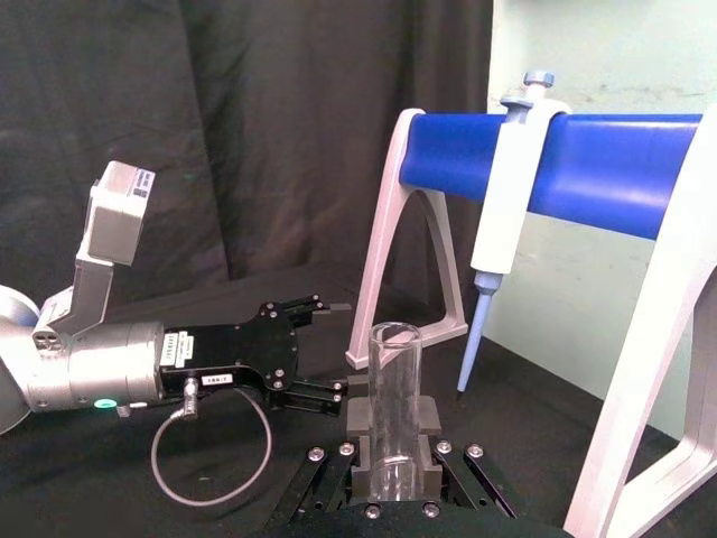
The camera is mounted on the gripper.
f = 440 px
> Which of the two, point x=560, y=265 or the test tube at x=394, y=402, is further from the camera?
point x=560, y=265
> Less than 360 millimeters from the camera: is that where point x=603, y=24 is? (Y/N)
N
> Give the depth of point x=534, y=244 relative to the camera.
830 millimeters
> I need to know if point x=176, y=117 is closer than 800 millimeters to the camera. (Y/N)
Y
> how far apart the test tube at x=394, y=402 and point x=176, y=117
630 millimeters
> please estimate depth for point x=445, y=318
579 millimeters
> how far apart point x=603, y=24 and point x=560, y=265
383 millimeters
